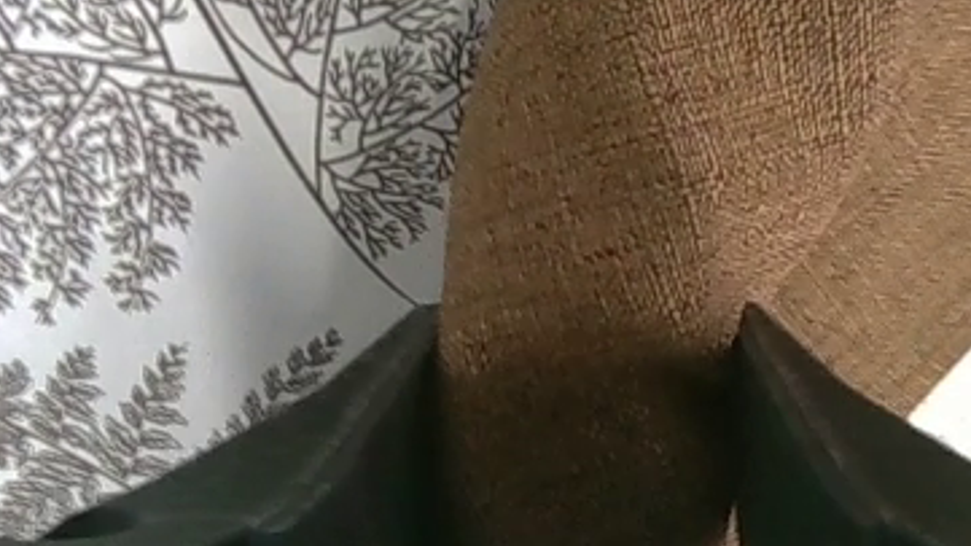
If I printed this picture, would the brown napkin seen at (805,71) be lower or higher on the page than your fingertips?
The brown napkin seen at (805,71) is higher in the picture.
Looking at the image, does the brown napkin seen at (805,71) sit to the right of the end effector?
Yes
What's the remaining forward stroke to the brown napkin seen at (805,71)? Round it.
It's 1 centimetre.
